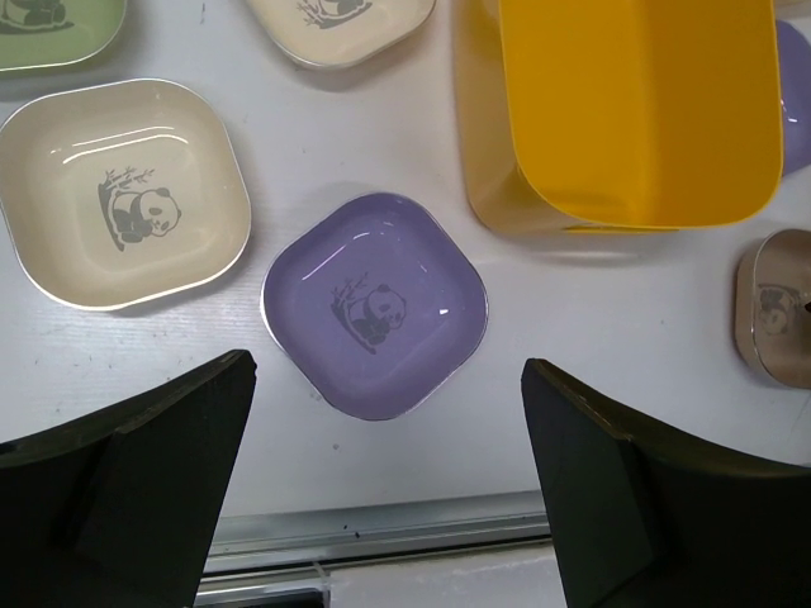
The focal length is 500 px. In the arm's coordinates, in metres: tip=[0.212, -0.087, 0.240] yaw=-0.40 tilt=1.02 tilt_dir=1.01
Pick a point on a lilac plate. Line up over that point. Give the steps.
Lilac plate: pixel (375, 303)
Where the gripper would land: (320, 365)
Offset right in the picture ≈ 0.041 m
Offset up in the picture ≈ 0.048 m
Picture right, in the arm's axes = (cos(yaw), sin(yaw)) = (cos(-0.40), sin(-0.40)) = (0.921, -0.389)
Picture up, in the arm's axes = (-sin(yaw), cos(yaw)) = (0.389, 0.921)
Move = offset right × picture right + offset up × picture up = 0.041 × (0.921, -0.389) + 0.048 × (0.389, 0.921) = (0.056, 0.028) m
Goal = tip + move = (0.212, -0.087) + (0.056, 0.028) = (0.268, -0.059) m
Distance to move = √(0.056² + 0.028²) = 0.063 m
Lined up before moving (within 0.02 m)? 0.063 ≥ 0.02, so no
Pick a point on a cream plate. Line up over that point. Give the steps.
Cream plate: pixel (124, 196)
Where the gripper would land: (320, 365)
Offset right in the picture ≈ -0.141 m
Offset up in the picture ≈ 0.116 m
Picture right, in the arm's axes = (cos(yaw), sin(yaw)) = (cos(-0.40), sin(-0.40)) = (0.921, -0.389)
Picture up, in the arm's axes = (-sin(yaw), cos(yaw)) = (0.389, 0.921)
Move = offset right × picture right + offset up × picture up = -0.141 × (0.921, -0.389) + 0.116 × (0.389, 0.921) = (-0.085, 0.162) m
Goal = tip + move = (0.212, -0.087) + (-0.085, 0.162) = (0.127, 0.075) m
Distance to move = √((-0.085)² + 0.162²) = 0.183 m
Lined up before moving (within 0.02 m)? 0.183 ≥ 0.02, so no
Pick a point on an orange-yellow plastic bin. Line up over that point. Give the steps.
Orange-yellow plastic bin: pixel (615, 114)
Where the gripper would land: (320, 365)
Offset right in the picture ≈ 0.255 m
Offset up in the picture ≈ 0.227 m
Picture right, in the arm's axes = (cos(yaw), sin(yaw)) = (cos(-0.40), sin(-0.40)) = (0.921, -0.389)
Picture up, in the arm's axes = (-sin(yaw), cos(yaw)) = (0.389, 0.921)
Move = offset right × picture right + offset up × picture up = 0.255 × (0.921, -0.389) + 0.227 × (0.389, 0.921) = (0.323, 0.110) m
Goal = tip + move = (0.212, -0.087) + (0.323, 0.110) = (0.535, 0.023) m
Distance to move = √(0.323² + 0.110²) = 0.341 m
Lined up before moving (within 0.02 m)? 0.341 ≥ 0.02, so no
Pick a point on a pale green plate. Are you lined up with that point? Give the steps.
Pale green plate: pixel (43, 32)
Where the gripper would land: (320, 365)
Offset right in the picture ≈ -0.198 m
Offset up in the picture ≈ 0.227 m
Picture right, in the arm's axes = (cos(yaw), sin(yaw)) = (cos(-0.40), sin(-0.40)) = (0.921, -0.389)
Picture up, in the arm's axes = (-sin(yaw), cos(yaw)) = (0.389, 0.921)
Move = offset right × picture right + offset up × picture up = -0.198 × (0.921, -0.389) + 0.227 × (0.389, 0.921) = (-0.094, 0.286) m
Goal = tip + move = (0.212, -0.087) + (-0.094, 0.286) = (0.118, 0.199) m
Distance to move = √((-0.094)² + 0.286²) = 0.301 m
Lined up (within 0.02 m)? 0.301 ≥ 0.02, so no
